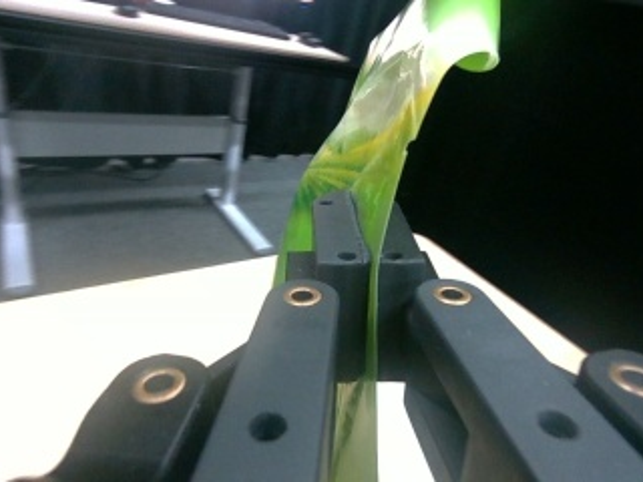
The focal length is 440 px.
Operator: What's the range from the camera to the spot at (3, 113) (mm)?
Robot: 1239 millimeters
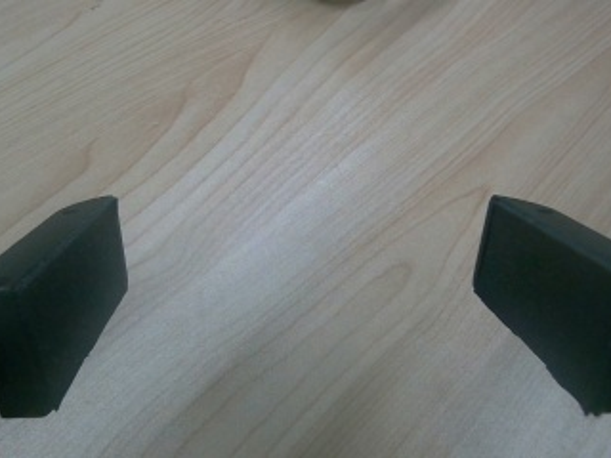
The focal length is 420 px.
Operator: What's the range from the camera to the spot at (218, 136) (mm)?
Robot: 179 millimeters
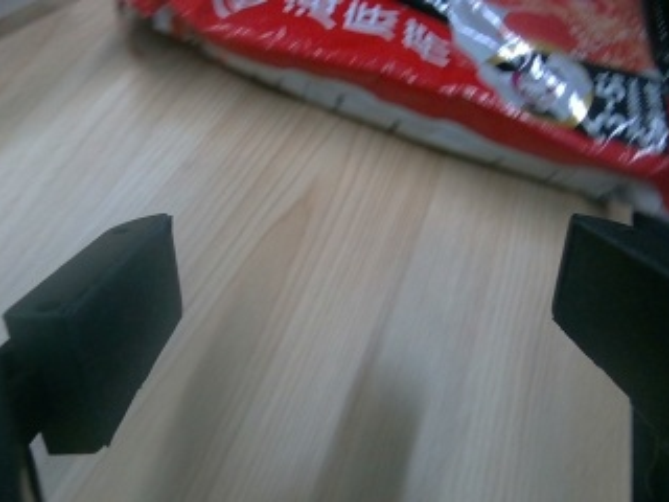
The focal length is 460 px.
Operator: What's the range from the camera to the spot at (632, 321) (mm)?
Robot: 76 millimeters
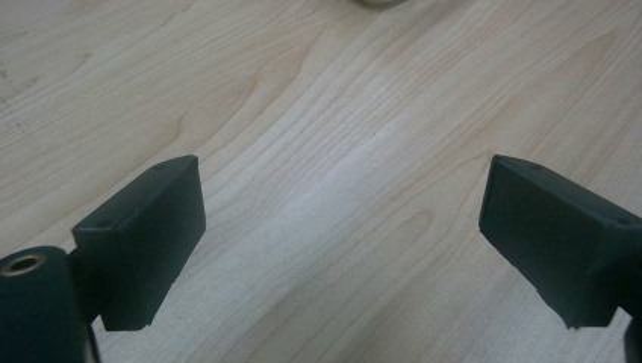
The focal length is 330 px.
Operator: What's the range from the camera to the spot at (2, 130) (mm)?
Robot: 181 millimeters
